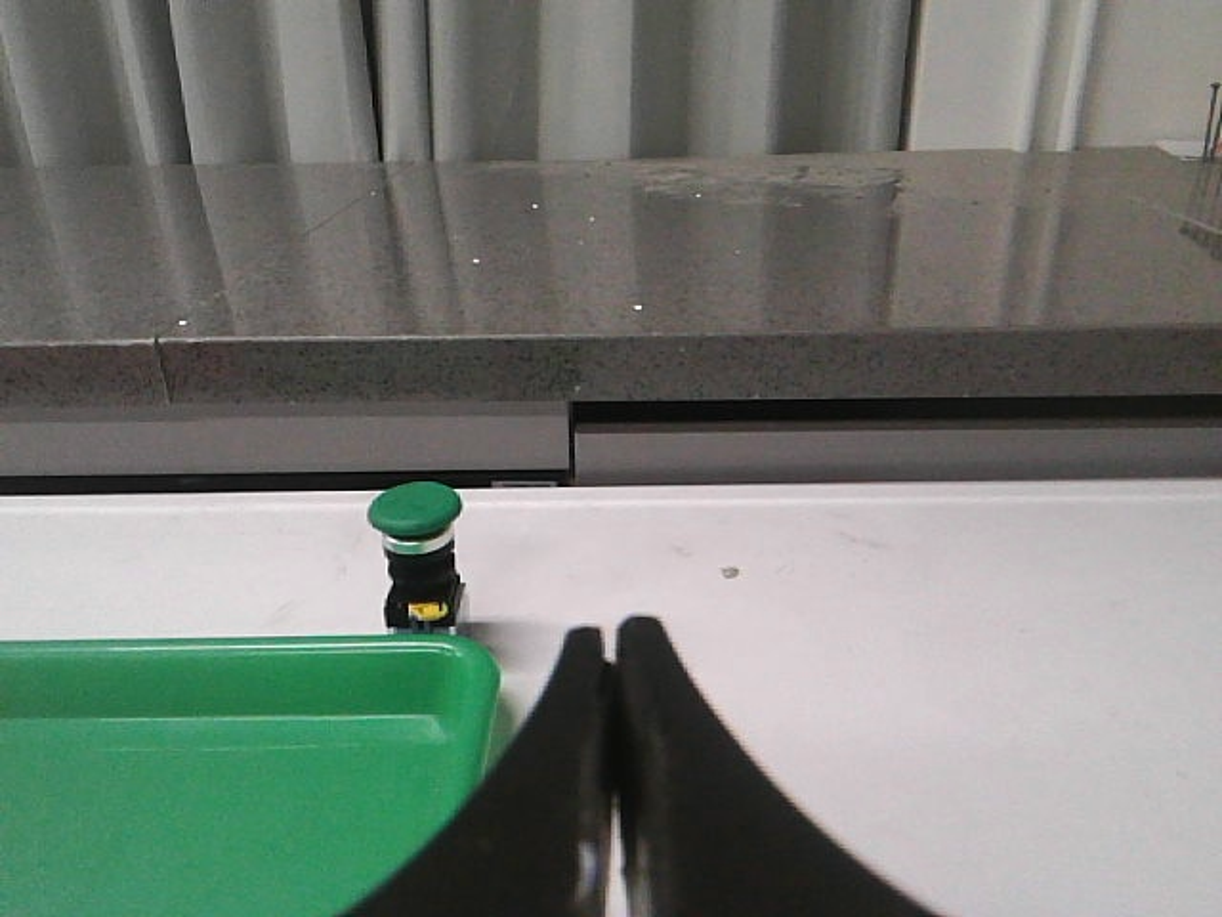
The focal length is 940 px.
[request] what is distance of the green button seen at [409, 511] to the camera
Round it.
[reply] ~38 centimetres
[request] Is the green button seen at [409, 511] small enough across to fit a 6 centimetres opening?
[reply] yes
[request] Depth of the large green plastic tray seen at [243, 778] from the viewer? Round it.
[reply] ~36 centimetres
